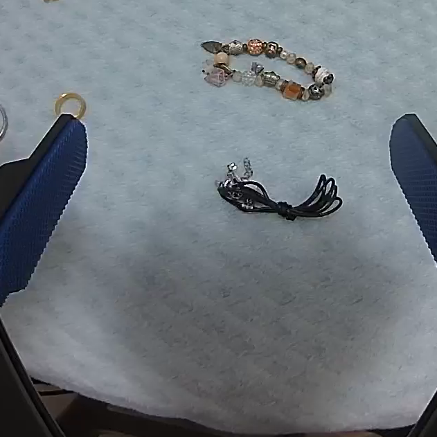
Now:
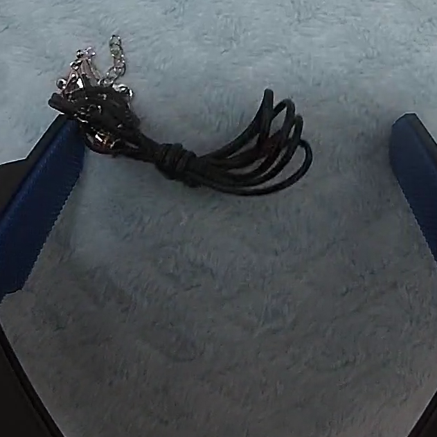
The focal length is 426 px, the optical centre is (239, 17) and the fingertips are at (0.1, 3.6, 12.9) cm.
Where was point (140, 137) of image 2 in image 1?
[267, 200]
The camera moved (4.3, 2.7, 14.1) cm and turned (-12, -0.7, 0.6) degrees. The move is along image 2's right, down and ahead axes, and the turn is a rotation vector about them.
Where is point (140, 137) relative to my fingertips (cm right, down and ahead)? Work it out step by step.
In image 1: (267, 200)
Lens distortion: large, but it mostly cancels out here
Without the rotation = (267, 200) rotated by (12, 0.7, -0.6) degrees = (272, 102)
Shift in x = 272 - 140 = 132 px
Pixels from centre = 272 - 239 = 33 px
Depth = (focal length · move right - pixels from centre · move ahead) / shift = (426 · 4.3 - 33 · 14.1) / 132 = (1831.8 - 465.3) / 132 = 1366.5 / 132 = 10.4 cm
Right of the camera ≈ -2.5 cm
Down from the camera ≈ 3.1 cm
Offset = (right, down, depth) - fingertips = (-2.5, 3.1, 10.4) - (0.1, 3.6, 12.9) = (-2.6, -0.5, -2.5) cm
Between the fingers? maybe
